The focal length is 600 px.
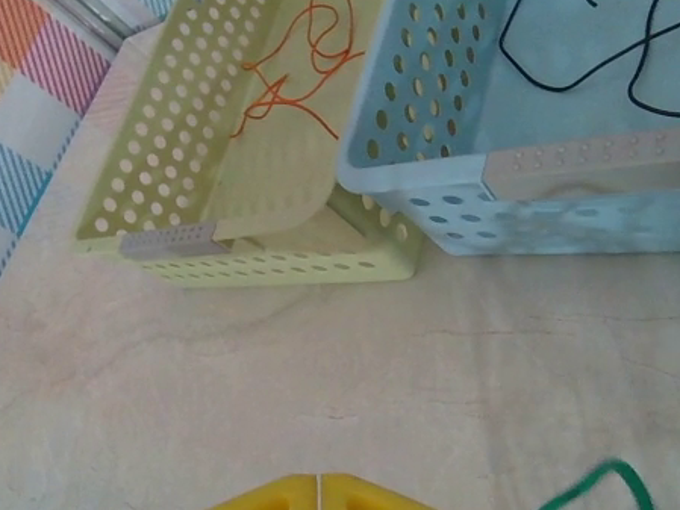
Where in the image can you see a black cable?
(651, 18)

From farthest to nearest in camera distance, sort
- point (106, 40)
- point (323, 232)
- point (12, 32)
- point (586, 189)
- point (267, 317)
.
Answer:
point (106, 40) → point (12, 32) → point (267, 317) → point (323, 232) → point (586, 189)

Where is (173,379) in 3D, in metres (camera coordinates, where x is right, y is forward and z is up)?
(-0.106, 0.370, -0.079)

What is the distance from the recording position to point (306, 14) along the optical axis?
0.474 meters

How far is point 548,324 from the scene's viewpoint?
244mm

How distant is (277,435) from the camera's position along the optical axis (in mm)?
299

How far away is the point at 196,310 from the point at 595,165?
0.925ft

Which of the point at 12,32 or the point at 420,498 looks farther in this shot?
the point at 12,32

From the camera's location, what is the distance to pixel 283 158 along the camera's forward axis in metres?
0.403

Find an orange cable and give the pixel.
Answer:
(303, 61)

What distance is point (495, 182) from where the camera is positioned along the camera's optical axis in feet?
0.616

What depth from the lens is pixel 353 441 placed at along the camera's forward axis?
0.891 feet

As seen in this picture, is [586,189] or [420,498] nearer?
[586,189]

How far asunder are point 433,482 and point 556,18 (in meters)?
0.237

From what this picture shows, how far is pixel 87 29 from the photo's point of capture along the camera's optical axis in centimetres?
75.8

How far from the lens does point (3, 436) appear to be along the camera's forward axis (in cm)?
46.6

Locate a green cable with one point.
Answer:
(641, 497)

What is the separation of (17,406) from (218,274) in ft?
0.849

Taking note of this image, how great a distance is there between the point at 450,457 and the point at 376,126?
13.9 cm

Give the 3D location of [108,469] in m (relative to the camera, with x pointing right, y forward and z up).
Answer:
(-0.149, 0.367, -0.138)
